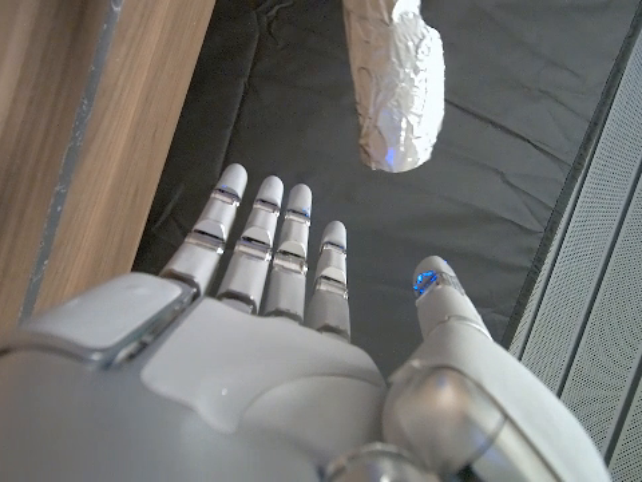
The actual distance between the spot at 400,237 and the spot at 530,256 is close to 14.0 in.
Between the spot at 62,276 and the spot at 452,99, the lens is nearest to the spot at 62,276.
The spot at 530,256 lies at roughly 28.8 in from the camera.
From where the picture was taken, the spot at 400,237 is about 24.7 in away.
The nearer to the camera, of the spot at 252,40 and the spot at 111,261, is the spot at 111,261.
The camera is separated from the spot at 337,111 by 22.2 in.
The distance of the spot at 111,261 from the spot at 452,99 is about 26.0 in.
